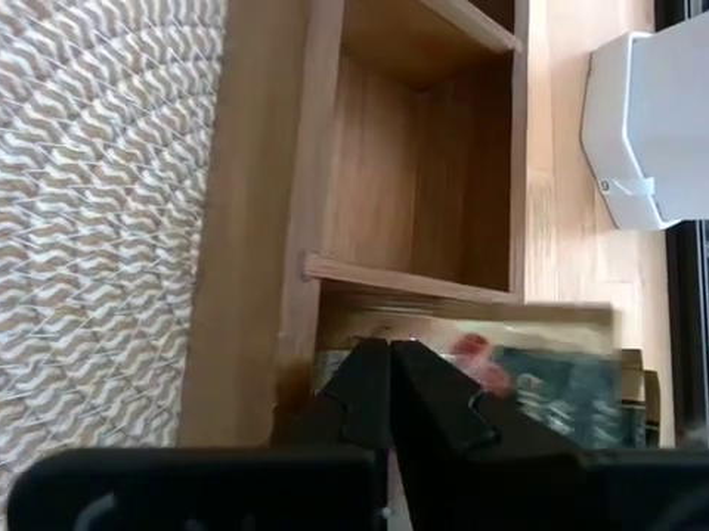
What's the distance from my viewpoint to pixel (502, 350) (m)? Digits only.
0.111

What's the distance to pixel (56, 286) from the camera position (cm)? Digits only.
11.1

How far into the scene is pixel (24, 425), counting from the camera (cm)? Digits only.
10.6

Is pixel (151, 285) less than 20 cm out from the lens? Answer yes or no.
yes

